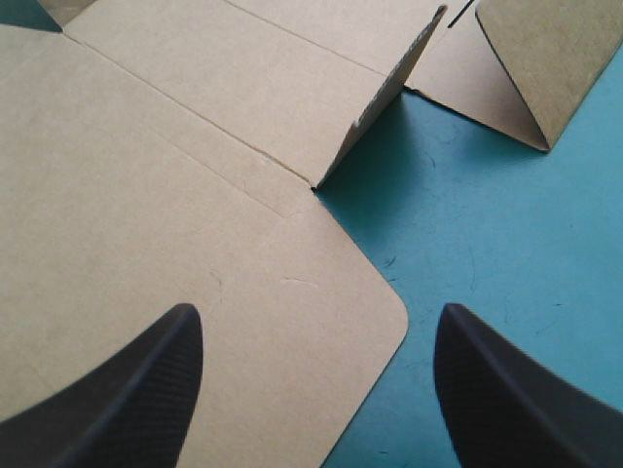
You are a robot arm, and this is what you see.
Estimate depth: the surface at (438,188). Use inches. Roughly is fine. roughly 11 inches
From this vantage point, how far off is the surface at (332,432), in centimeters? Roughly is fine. roughly 24 centimeters
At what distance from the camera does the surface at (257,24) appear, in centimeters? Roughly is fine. roughly 37 centimeters
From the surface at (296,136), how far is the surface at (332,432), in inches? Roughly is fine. roughly 7 inches
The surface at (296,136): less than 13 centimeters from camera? no
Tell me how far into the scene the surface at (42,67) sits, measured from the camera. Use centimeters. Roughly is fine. roughly 38 centimeters
